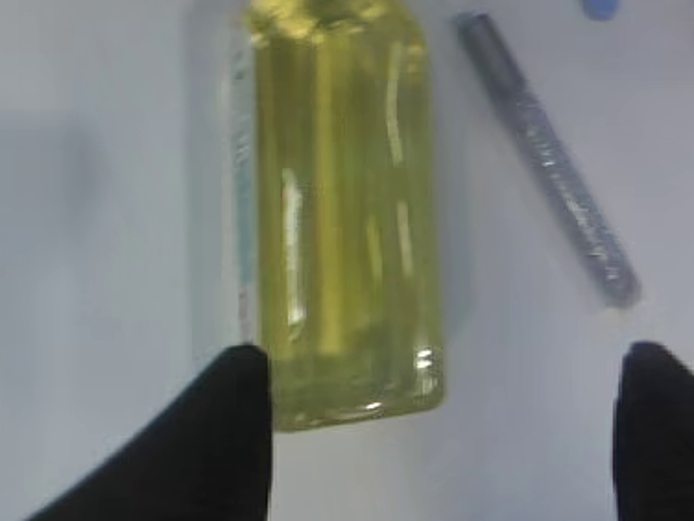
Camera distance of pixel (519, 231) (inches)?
13.6 inches
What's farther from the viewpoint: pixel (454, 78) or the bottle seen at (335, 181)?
pixel (454, 78)
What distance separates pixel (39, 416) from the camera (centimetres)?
30.9 centimetres
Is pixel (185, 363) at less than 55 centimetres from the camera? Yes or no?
yes
